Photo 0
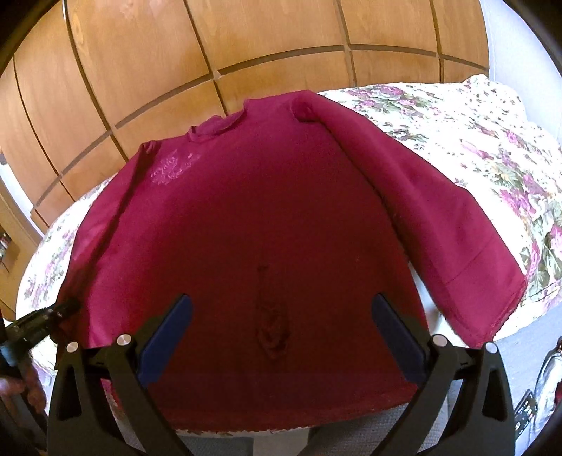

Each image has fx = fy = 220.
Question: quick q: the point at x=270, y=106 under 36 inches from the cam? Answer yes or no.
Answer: yes

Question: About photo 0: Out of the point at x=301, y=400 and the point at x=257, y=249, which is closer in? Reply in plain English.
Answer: Of the point at x=301, y=400 and the point at x=257, y=249, nearest the camera position is the point at x=301, y=400.

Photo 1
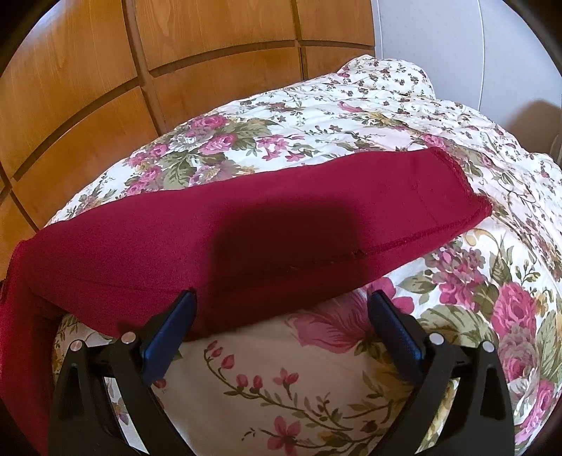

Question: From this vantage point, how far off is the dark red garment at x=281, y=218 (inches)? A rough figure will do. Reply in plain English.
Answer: The distance from the camera to the dark red garment at x=281, y=218 is 5 inches.

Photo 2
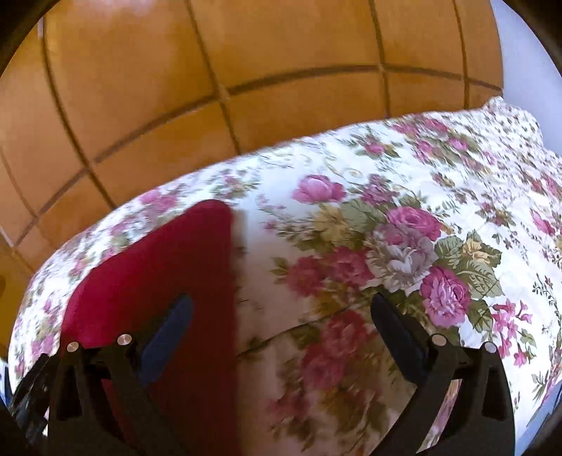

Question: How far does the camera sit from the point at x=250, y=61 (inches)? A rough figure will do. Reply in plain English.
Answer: From the viewpoint of this photo, the point at x=250, y=61 is 12 inches away.

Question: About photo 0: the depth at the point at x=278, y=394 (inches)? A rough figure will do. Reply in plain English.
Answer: The point at x=278, y=394 appears at a camera distance of 4 inches.

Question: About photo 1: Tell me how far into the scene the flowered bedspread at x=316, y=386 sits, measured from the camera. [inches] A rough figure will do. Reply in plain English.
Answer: The scene depth at the flowered bedspread at x=316, y=386 is 3 inches.

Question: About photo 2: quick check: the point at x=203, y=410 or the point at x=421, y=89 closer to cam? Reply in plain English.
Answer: Comparing the point at x=203, y=410 with the point at x=421, y=89, the nearer to the camera is the point at x=203, y=410.

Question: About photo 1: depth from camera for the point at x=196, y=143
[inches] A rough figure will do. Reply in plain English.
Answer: The point at x=196, y=143 lies at roughly 10 inches from the camera.

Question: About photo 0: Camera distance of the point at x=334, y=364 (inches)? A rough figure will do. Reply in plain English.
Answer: The picture puts the point at x=334, y=364 at a depth of 4 inches.

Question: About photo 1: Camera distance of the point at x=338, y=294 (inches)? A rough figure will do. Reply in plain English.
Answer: The camera sees the point at x=338, y=294 at a depth of 4 inches.

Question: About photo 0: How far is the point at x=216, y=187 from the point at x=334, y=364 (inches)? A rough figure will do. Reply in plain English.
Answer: The point at x=216, y=187 and the point at x=334, y=364 are 8 inches apart.

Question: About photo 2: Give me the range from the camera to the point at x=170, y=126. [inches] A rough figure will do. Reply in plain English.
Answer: The picture puts the point at x=170, y=126 at a depth of 14 inches.

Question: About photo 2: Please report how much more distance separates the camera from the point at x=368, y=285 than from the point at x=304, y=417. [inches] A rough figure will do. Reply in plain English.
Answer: The point at x=368, y=285 is farther from the camera than the point at x=304, y=417 by 2 inches.

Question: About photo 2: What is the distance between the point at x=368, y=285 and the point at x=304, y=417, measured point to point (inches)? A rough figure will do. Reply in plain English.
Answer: distance from the point at x=368, y=285 to the point at x=304, y=417 is roughly 4 inches

